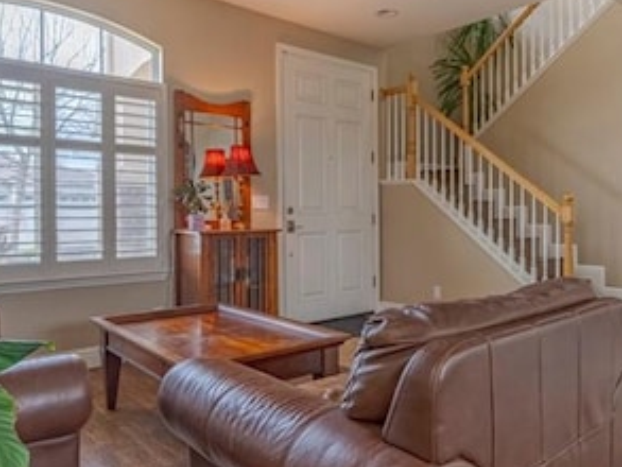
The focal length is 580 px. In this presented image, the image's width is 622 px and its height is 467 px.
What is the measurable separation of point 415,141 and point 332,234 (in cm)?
125

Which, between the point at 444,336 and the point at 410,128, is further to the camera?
the point at 410,128

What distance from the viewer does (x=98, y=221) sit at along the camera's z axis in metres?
4.12

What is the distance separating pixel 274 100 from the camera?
500 cm

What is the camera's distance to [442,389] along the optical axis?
1.06 m

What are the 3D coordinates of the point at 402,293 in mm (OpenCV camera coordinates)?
(938, 599, 5742)

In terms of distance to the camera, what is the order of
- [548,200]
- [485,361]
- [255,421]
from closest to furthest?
[485,361] < [255,421] < [548,200]

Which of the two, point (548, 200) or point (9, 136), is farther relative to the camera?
point (548, 200)

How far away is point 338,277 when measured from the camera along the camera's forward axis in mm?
5531

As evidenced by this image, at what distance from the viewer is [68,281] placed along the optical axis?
13.2 feet

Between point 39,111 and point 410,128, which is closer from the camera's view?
point 39,111

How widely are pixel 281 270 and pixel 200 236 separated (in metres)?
1.05

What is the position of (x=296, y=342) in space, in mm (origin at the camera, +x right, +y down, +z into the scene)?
(-50, 487, 2646)

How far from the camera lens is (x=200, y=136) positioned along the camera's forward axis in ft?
15.1

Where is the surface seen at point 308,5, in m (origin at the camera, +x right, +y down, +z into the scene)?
(0.01, -1.82, 4.62)

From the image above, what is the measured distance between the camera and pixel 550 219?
507 centimetres

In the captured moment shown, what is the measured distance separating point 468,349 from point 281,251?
13.1 ft

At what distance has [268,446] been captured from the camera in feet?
4.35

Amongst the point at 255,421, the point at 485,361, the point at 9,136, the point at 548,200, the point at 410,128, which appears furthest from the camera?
the point at 410,128

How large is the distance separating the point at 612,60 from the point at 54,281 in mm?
4892

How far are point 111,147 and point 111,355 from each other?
1576 millimetres

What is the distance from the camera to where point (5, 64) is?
3.72 m

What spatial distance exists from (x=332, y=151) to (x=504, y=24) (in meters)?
2.62
